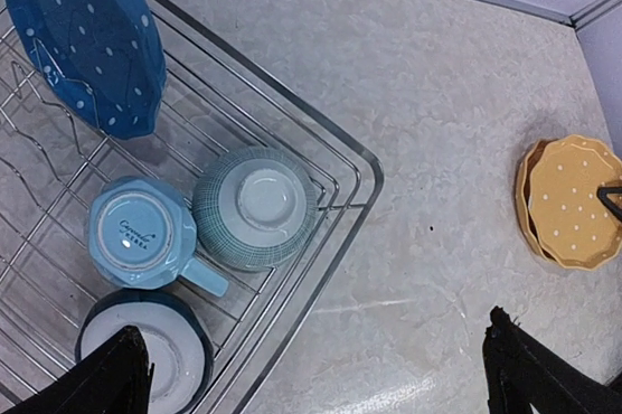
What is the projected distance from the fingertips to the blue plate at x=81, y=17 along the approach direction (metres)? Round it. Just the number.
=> 0.20
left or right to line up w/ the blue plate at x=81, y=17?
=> left
